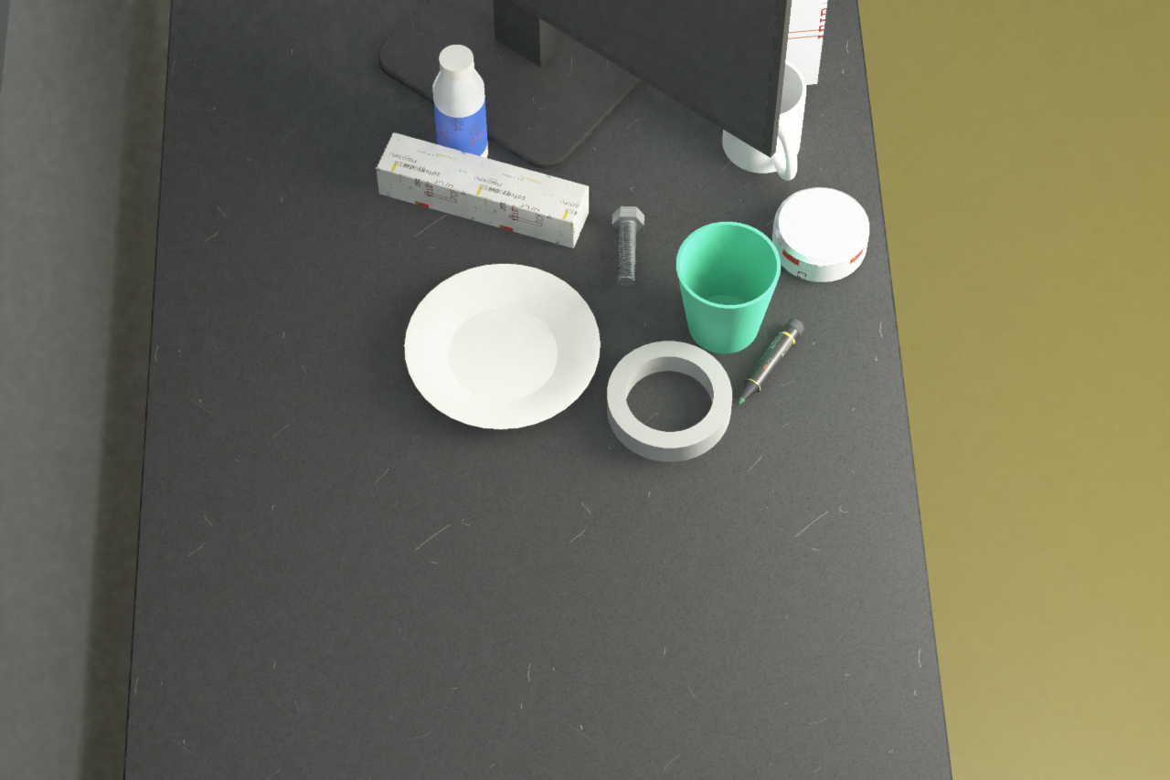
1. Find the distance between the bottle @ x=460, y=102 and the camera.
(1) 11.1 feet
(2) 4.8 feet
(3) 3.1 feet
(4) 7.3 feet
(4)
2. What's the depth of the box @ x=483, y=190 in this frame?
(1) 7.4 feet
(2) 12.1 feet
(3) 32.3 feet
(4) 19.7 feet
(1)
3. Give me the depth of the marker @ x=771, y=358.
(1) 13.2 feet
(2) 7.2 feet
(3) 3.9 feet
(2)
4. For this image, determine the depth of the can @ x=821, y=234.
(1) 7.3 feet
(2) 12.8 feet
(1)
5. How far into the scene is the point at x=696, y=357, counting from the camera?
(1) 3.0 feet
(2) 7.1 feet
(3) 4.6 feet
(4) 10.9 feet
(2)
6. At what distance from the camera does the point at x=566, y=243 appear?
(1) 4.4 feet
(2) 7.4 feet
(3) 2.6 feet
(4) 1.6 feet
(2)
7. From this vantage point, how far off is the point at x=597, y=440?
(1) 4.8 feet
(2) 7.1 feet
(2)
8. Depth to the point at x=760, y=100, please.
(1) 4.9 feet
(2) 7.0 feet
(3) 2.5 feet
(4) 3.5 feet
(2)
